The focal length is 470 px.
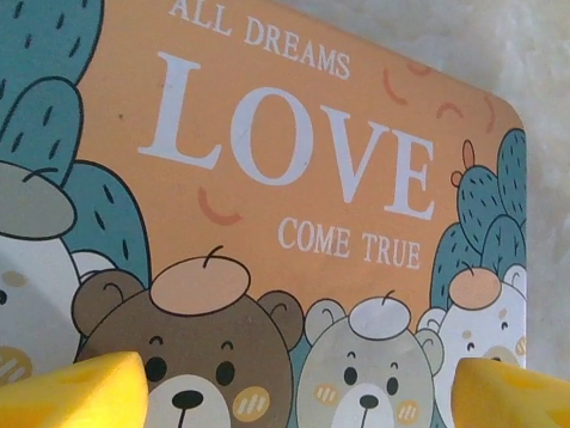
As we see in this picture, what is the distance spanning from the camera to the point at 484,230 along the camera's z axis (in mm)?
148

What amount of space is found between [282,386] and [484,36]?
0.247 meters

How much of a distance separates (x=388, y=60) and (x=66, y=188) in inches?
3.76

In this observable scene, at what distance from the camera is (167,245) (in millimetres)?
101

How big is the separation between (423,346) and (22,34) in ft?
0.401

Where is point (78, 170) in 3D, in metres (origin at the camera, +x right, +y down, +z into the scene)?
(-0.041, -0.009, 0.094)

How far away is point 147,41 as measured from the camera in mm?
103

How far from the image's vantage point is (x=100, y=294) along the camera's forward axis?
0.307ft

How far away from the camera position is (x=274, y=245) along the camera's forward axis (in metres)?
0.113

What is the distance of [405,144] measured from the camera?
137 millimetres

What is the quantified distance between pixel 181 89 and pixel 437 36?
0.642 ft

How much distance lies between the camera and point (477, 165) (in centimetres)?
15.0

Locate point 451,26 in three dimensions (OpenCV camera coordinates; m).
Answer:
(0.093, -0.105, 0.260)

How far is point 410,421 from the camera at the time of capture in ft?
0.413

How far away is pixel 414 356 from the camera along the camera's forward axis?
12.9cm

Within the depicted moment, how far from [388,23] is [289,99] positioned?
147mm

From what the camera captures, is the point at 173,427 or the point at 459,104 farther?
the point at 459,104

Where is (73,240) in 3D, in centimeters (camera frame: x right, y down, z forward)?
(-4.1, 0.5, 9.2)

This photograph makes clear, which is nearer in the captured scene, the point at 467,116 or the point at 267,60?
the point at 267,60

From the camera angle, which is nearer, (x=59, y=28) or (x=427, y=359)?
(x=59, y=28)

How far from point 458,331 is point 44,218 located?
113 millimetres

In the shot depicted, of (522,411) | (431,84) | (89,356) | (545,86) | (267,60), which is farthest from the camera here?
(545,86)

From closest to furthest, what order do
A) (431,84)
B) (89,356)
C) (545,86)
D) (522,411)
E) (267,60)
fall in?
(522,411) < (89,356) < (267,60) < (431,84) < (545,86)
